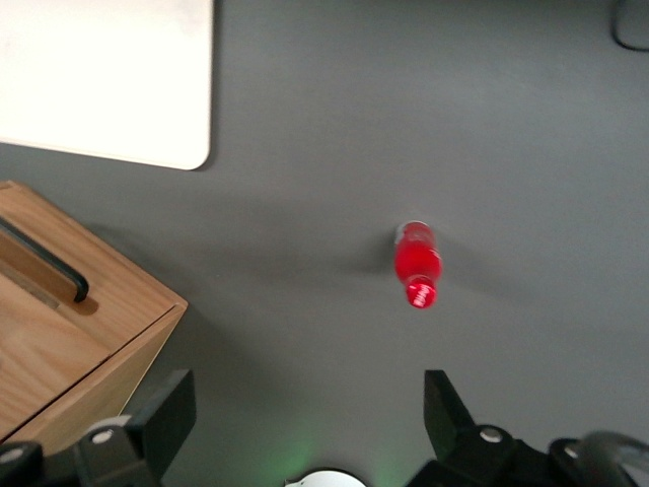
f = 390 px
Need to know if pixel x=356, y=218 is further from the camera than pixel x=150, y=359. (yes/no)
no
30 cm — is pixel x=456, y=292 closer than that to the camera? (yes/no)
no
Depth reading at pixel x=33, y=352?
41.5 cm
